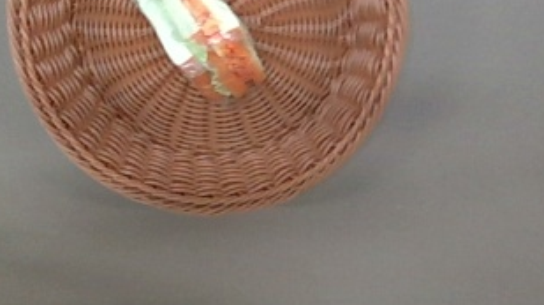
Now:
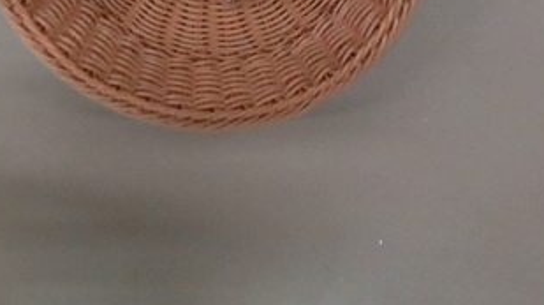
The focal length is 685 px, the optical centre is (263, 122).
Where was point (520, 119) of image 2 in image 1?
[483, 206]
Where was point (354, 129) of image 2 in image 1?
[337, 216]
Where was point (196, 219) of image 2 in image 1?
[195, 301]
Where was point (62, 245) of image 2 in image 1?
out of view
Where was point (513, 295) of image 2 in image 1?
out of view
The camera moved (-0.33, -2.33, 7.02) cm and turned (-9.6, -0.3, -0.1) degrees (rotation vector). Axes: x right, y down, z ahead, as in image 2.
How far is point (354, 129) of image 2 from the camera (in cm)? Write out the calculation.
In image 1: (337, 216)
Lens distortion: small
Without the rotation = (337, 216) rotated by (9.6, 0.3, 0.1) degrees = (340, 101)
Parallax in y = 101 - 129 = -28 px
Pixels from centre = 101 - 122 = -21 px
Depth = (focal length * move down - pixels from centre * move ahead) / parallax = (685 * (-2.33) - (-21) * 7.02) / (-28) = (-1596.05 - (-147.42)) / (-28) = -1448.63 / (-28) = 51.7 cm
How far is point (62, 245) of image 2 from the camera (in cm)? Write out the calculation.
In image 1: out of view, so can't triangulate
Estimated depth: about 57.2 cm
